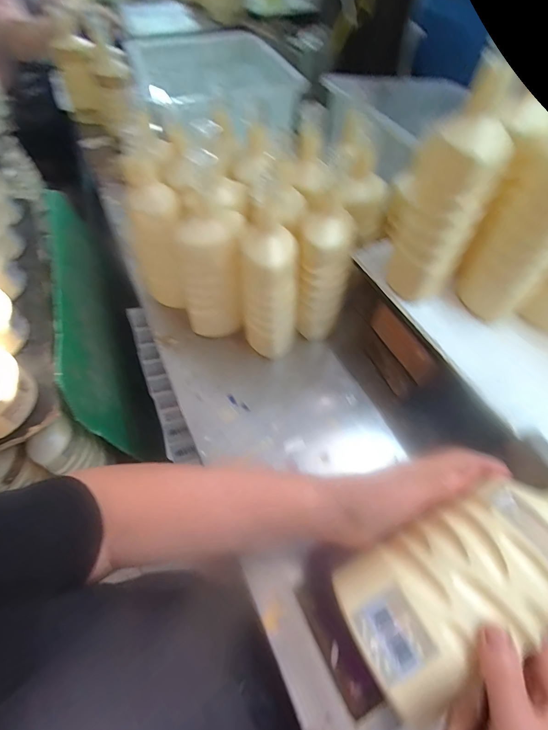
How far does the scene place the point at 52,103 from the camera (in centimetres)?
112.2

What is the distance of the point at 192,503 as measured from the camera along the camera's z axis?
30.2 cm

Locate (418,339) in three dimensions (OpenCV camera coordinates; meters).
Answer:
(0.175, -0.030, 0.430)

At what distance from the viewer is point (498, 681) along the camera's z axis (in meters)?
0.218

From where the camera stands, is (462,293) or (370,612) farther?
(462,293)

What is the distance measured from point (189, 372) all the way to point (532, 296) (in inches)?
17.83

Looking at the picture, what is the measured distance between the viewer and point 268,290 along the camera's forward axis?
0.448 meters

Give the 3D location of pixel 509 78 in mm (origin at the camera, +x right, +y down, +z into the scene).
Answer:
(199, -242, 304)

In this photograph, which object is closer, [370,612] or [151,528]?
[370,612]

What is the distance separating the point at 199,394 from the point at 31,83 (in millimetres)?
1052

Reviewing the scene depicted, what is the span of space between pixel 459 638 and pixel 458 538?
6.3 centimetres

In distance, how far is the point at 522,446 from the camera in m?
0.309

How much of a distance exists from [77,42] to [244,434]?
832 mm

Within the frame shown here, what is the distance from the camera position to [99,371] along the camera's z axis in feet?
2.089

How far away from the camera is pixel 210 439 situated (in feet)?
1.532

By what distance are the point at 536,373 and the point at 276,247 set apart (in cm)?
32.7

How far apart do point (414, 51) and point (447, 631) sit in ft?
3.267

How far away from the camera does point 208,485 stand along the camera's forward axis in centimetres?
30.8

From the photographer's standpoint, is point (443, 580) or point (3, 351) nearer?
point (443, 580)

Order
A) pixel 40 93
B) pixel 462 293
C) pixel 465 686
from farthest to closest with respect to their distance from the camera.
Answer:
pixel 40 93 > pixel 462 293 > pixel 465 686

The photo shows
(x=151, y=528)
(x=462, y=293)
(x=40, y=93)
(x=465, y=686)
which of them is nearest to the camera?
(x=465, y=686)

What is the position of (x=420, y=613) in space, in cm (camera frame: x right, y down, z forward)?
(10.5, 17.8, 25.0)

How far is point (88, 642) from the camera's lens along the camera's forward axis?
21.7cm
